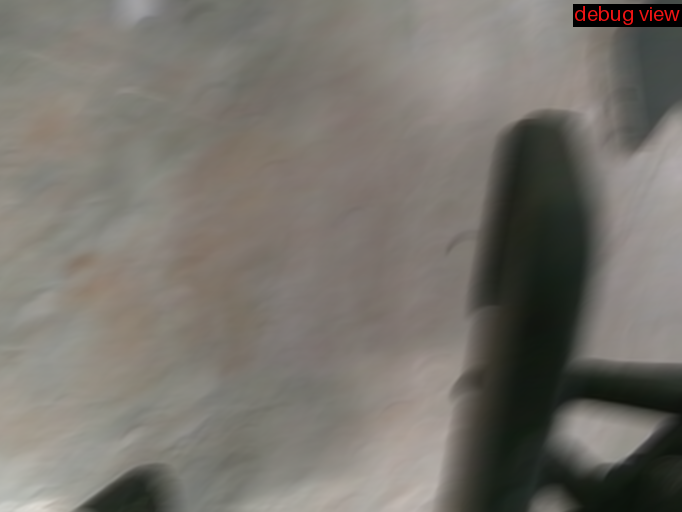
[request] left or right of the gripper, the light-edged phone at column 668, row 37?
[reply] Easy: right.
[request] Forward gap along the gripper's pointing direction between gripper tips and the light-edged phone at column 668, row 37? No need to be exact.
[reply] Around 32 centimetres forward.
